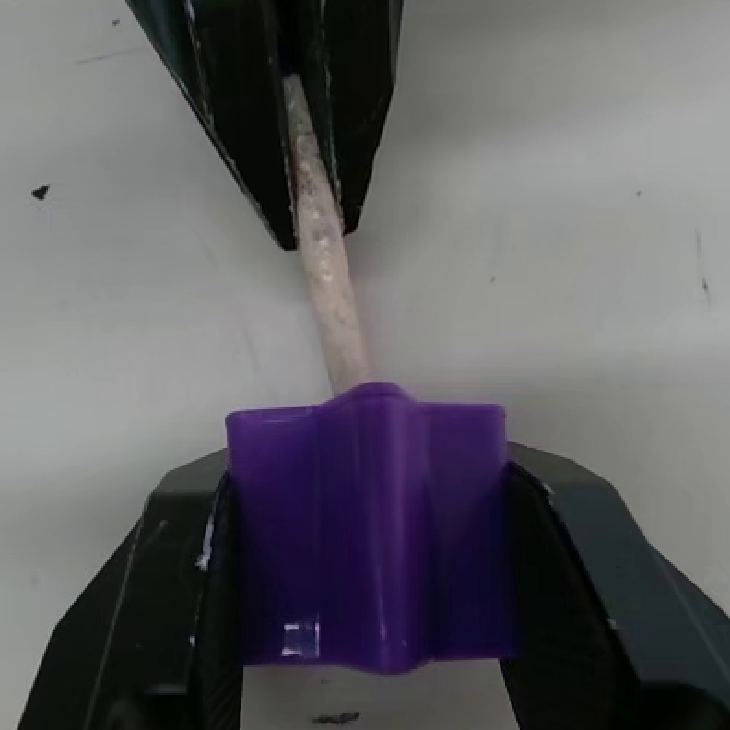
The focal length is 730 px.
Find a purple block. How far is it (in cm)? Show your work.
Position in the image: (369, 531)
Edge pixels: (365, 384), (379, 673)
Size in pixels = √((379 − 365)² + (673 − 384)²) = 289 px
True size ≈ 3.0 cm
Distance from the camera = focal length × true size ÷ size in pixels = 730 × 3.0 ÷ 289 = 7.6 cm
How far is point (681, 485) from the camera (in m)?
0.099
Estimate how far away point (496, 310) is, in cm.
10.4
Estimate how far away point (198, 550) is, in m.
0.069
